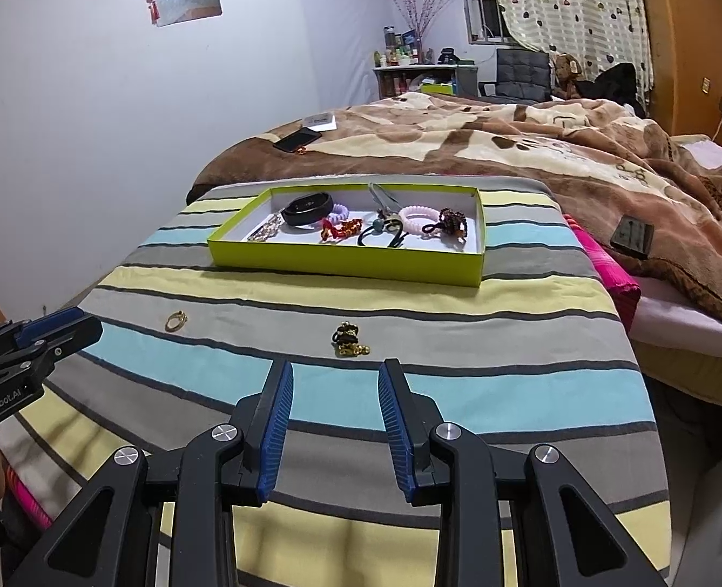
* **further back: point <98, 363> or point <513, 243>:** point <513, 243>
* **point-to-point distance point <298, 254>–point <234, 371>:** 0.124 metres
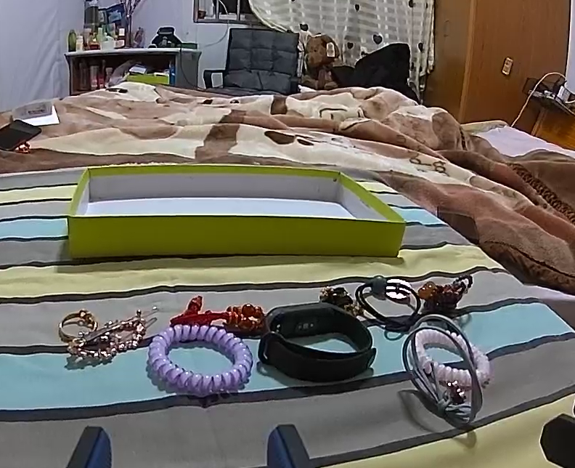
* **further back: point <42, 463> or point <53, 418>:** point <53, 418>
* **point-to-point distance point <42, 463>–point <481, 280>:** 0.363 metres
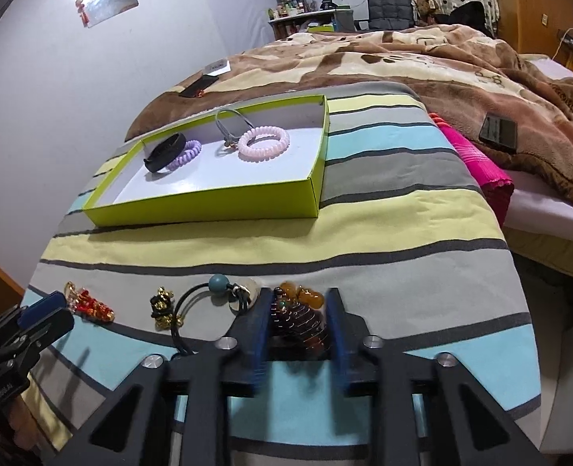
* **further back: point <393, 92> or point <114, 373>:** point <393, 92>
* **point-to-point distance point <393, 92>–point <114, 373>:** 0.423 metres
